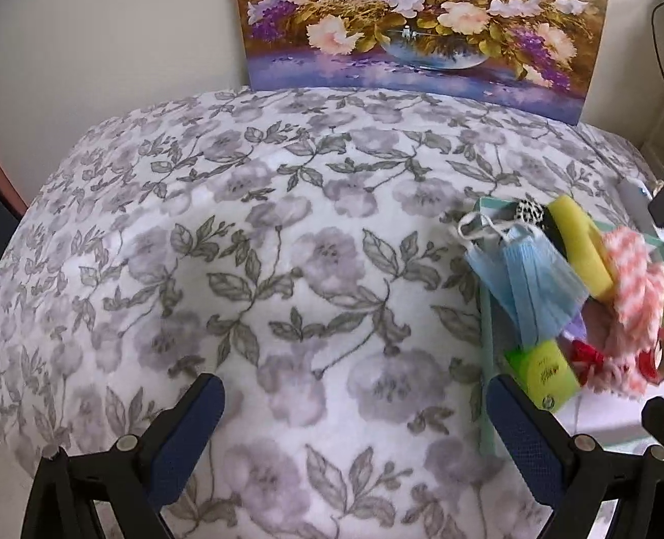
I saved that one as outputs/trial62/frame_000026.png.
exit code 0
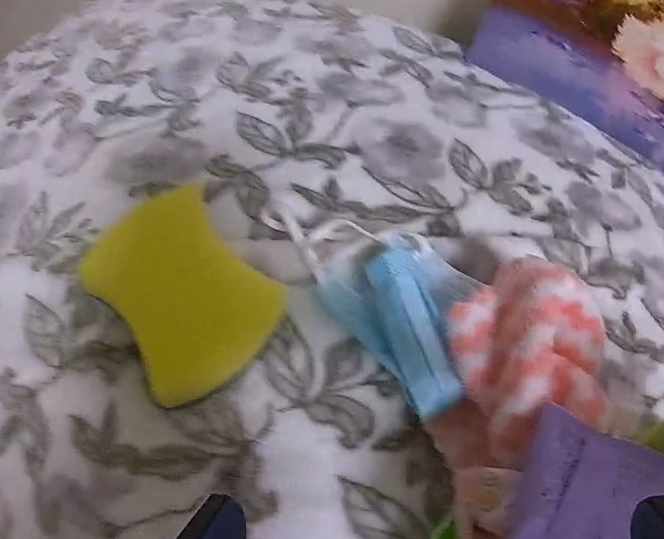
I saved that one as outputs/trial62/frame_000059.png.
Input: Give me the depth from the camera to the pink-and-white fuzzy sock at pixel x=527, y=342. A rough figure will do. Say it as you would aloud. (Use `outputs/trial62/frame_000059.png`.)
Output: Seventeen centimetres.
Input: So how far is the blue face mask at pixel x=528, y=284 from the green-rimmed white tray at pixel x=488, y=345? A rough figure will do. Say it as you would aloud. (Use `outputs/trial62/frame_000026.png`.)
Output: Five centimetres.
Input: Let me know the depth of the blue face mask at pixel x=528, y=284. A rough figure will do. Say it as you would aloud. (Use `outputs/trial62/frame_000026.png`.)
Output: Nineteen centimetres.
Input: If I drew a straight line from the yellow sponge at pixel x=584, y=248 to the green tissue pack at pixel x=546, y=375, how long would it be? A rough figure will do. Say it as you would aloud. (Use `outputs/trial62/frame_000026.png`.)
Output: Eleven centimetres.
